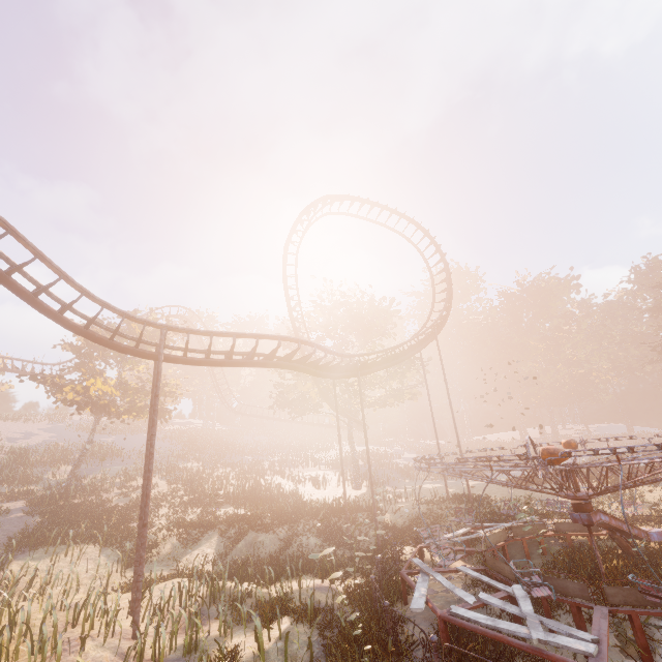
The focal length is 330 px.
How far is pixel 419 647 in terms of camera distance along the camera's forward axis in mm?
8031

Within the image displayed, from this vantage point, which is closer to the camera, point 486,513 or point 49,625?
point 49,625

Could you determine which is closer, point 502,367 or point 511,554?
point 511,554

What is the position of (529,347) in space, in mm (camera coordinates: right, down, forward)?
(37926, 3070, 63375)

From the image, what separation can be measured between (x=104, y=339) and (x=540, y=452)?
46.9 feet

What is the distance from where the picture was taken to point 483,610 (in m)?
9.77

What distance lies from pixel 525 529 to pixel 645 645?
5.66m

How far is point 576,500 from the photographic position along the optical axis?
1041 centimetres

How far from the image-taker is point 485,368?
69.4 meters

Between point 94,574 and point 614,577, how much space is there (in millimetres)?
20744

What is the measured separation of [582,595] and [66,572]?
20132mm

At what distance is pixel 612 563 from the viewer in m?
11.1

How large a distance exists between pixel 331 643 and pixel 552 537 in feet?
38.0

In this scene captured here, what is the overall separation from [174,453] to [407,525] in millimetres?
30051

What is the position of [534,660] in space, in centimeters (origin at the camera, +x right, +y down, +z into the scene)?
(479, 776, 779)

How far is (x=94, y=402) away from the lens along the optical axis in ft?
85.2

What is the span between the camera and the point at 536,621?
686 cm

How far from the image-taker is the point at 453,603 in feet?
33.3

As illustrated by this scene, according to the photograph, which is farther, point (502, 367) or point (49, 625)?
point (502, 367)

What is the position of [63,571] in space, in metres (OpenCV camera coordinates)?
(-12.30, 11.06, 15.23)

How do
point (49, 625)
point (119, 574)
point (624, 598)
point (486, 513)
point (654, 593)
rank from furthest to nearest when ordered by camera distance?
point (486, 513) → point (119, 574) → point (49, 625) → point (624, 598) → point (654, 593)

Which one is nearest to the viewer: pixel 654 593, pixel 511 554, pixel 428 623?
pixel 654 593

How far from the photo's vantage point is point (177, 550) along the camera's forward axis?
17.3 m
